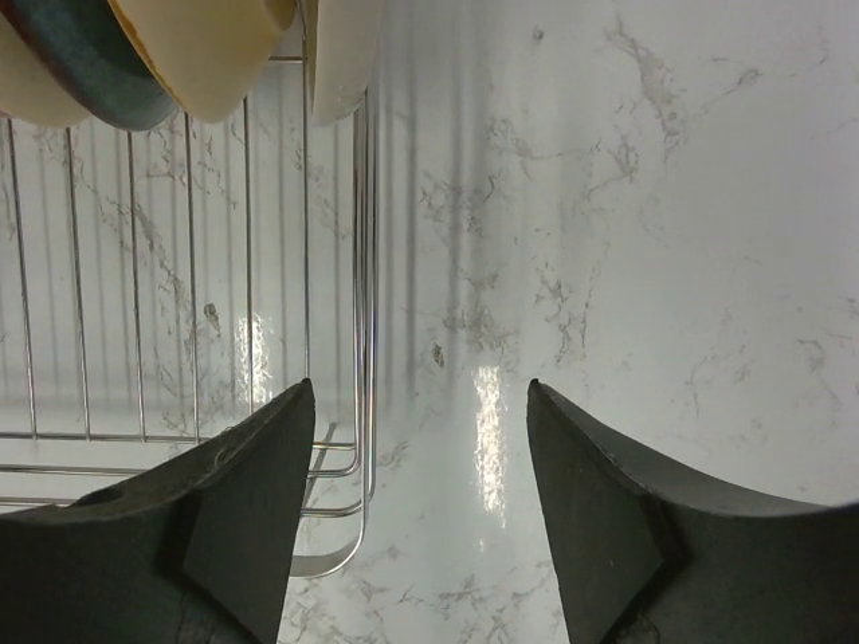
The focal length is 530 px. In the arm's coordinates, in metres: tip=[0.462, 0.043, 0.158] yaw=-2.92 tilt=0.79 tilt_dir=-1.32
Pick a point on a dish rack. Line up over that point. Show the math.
Dish rack: pixel (114, 385)
Where the gripper would land: (431, 342)
Offset right in the image ≈ -0.182 m
Offset up in the image ≈ -0.024 m
Image right, in the arm's axes = (cos(yaw), sin(yaw)) = (cos(-2.92), sin(-2.92)) = (-0.976, -0.220)
Image up, in the arm's axes = (-sin(yaw), cos(yaw)) = (0.220, -0.976)
Move = offset right × image right + offset up × image up = -0.182 × (-0.976, -0.220) + (-0.024) × (0.220, -0.976) = (0.172, 0.063) m
New position = tip + move = (0.462, 0.043) + (0.172, 0.063) = (0.634, 0.106) m
Distance to move = √(0.172² + 0.063²) = 0.183 m
Lined up already (within 0.02 m)? 0.183 ≥ 0.02, so no
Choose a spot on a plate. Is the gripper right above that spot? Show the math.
Plate: pixel (75, 36)
Where the gripper would land: (431, 342)
Offset right in the image ≈ -0.092 m
Offset up in the image ≈ 0.101 m
Image right, in the arm's axes = (cos(yaw), sin(yaw)) = (cos(-2.92), sin(-2.92)) = (-0.976, -0.220)
Image up, in the arm's axes = (-sin(yaw), cos(yaw)) = (0.220, -0.976)
Move = offset right × image right + offset up × image up = -0.092 × (-0.976, -0.220) + 0.101 × (0.220, -0.976) = (0.112, -0.078) m
New position = tip + move = (0.462, 0.043) + (0.112, -0.078) = (0.574, -0.035) m
Distance to move = √(0.112² + (-0.078)²) = 0.136 m
Lined up (within 0.02 m)? 0.136 ≥ 0.02, so no
